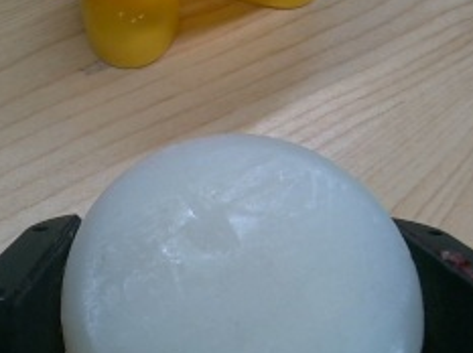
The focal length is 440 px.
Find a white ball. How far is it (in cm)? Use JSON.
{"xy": [242, 307], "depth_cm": 7.0}
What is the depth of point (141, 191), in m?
0.079
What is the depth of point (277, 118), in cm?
13.6
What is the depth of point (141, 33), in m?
0.138
